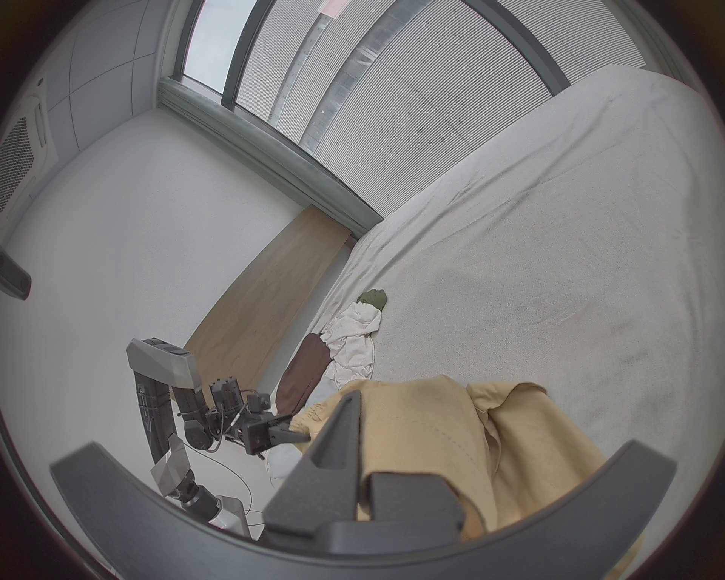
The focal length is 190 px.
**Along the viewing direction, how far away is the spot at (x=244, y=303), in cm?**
Approx. 94.0 centimetres

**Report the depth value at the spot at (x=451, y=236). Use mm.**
Approx. 472 millimetres

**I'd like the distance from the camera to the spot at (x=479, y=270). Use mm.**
Approx. 325 millimetres

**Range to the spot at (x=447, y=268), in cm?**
Approx. 41.2 centimetres

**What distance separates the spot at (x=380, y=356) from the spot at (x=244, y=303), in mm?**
Approx. 845 millimetres

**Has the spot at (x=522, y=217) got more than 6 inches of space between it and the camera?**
Yes

